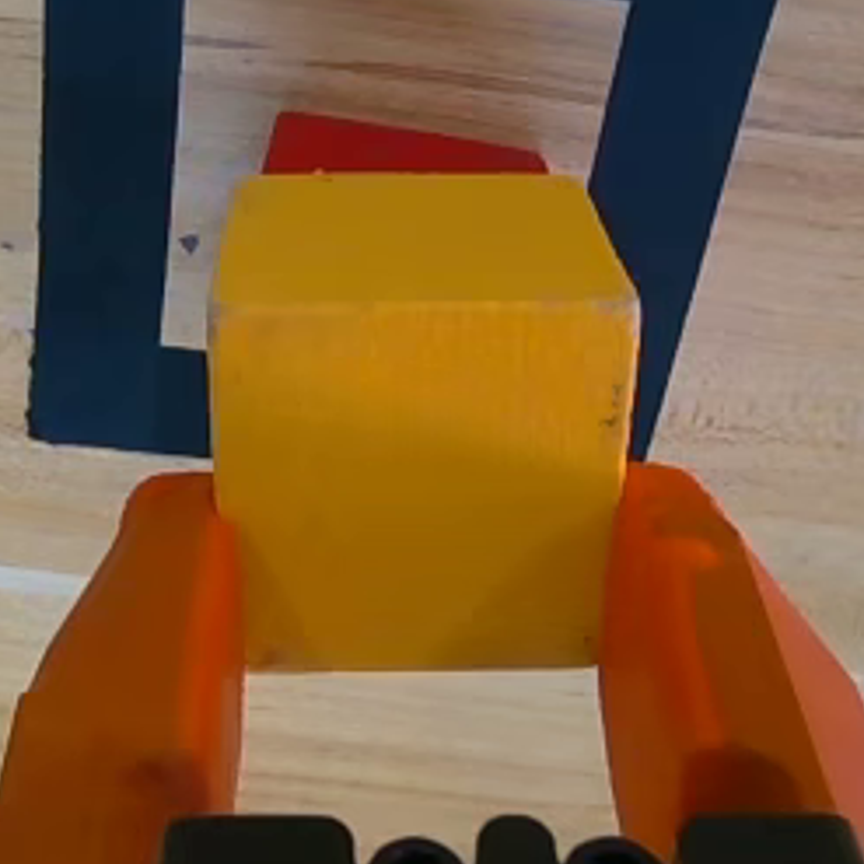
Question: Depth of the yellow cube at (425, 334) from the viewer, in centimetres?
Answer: 12.6 centimetres

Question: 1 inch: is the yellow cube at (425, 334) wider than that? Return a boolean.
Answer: True

